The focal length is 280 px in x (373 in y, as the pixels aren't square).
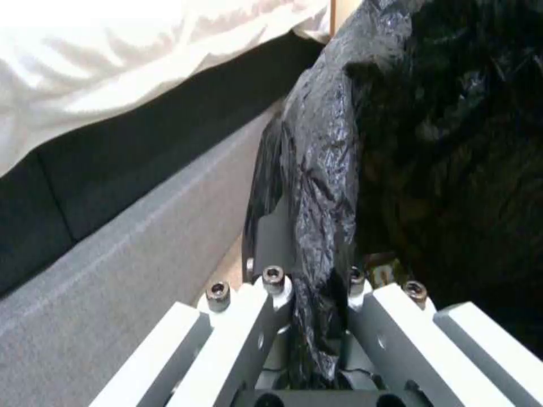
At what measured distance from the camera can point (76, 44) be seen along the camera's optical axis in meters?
0.256

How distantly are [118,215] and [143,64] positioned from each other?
161 mm

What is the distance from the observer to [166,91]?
0.377 metres

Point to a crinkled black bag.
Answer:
(322,170)

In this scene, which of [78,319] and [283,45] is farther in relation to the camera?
[283,45]

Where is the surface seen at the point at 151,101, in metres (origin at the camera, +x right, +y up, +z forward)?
(-0.167, 0.109, 0.383)

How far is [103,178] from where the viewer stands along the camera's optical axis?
353mm

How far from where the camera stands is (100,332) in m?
0.360

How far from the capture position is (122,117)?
1.156 feet

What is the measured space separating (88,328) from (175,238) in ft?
0.493

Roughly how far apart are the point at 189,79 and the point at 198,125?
6.6cm

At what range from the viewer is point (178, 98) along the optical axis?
42.5 cm

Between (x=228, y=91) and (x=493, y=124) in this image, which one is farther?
(x=228, y=91)

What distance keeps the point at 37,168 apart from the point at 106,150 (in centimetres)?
7.3

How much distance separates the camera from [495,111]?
0.557ft

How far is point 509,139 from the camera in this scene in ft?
0.570

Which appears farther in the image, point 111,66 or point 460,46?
point 111,66

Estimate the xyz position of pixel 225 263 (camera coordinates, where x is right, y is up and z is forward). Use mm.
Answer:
(-99, -91, 587)
